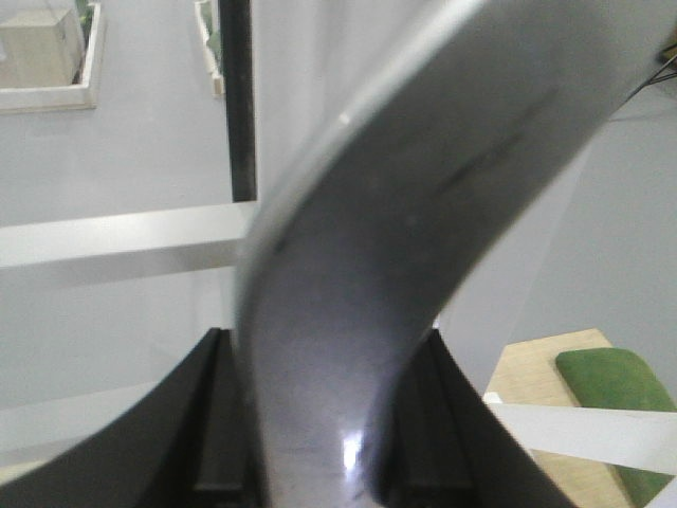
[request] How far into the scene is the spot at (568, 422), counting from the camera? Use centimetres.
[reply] Around 88.1 centimetres
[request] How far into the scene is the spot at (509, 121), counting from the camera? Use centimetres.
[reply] Around 6.0 centimetres
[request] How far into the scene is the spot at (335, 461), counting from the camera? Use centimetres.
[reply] Around 9.0 centimetres
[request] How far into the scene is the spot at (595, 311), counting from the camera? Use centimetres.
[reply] Around 144.3 centimetres
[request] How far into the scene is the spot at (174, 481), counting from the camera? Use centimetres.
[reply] Around 7.3 centimetres
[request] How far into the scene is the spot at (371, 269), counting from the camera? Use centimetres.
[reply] Around 6.9 centimetres
